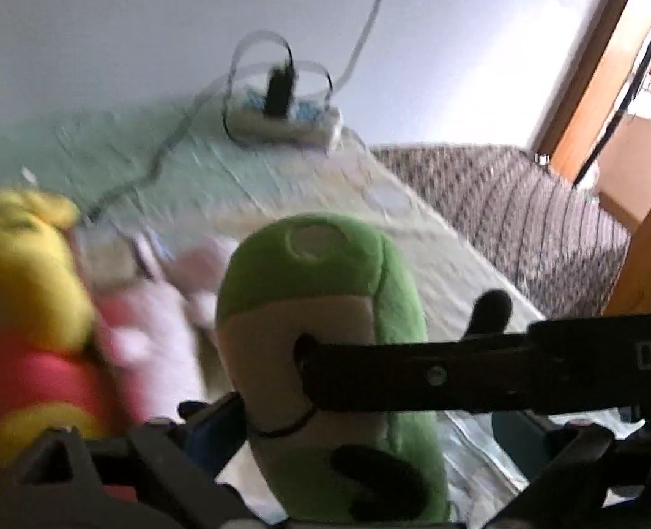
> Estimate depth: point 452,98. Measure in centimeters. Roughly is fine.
100
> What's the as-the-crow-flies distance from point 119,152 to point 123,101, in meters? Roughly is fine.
0.14
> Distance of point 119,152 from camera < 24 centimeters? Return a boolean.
false
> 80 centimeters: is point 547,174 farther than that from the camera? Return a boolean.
true
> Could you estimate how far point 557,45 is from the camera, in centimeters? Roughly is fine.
104
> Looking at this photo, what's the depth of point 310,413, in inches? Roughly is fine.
4
